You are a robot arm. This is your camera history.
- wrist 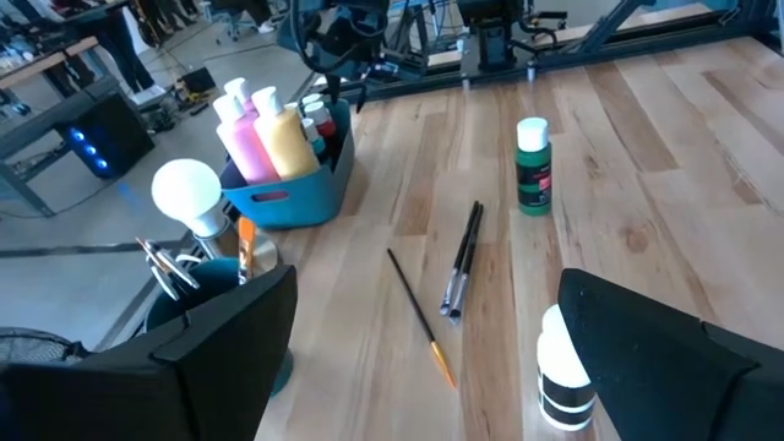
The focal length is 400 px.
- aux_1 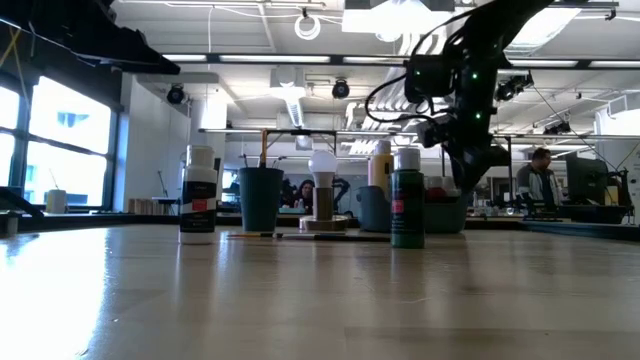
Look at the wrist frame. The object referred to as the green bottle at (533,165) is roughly 4.0 in long.
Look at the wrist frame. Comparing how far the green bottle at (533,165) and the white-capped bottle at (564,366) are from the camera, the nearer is the white-capped bottle.
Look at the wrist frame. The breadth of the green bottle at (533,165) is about 1.2 in.
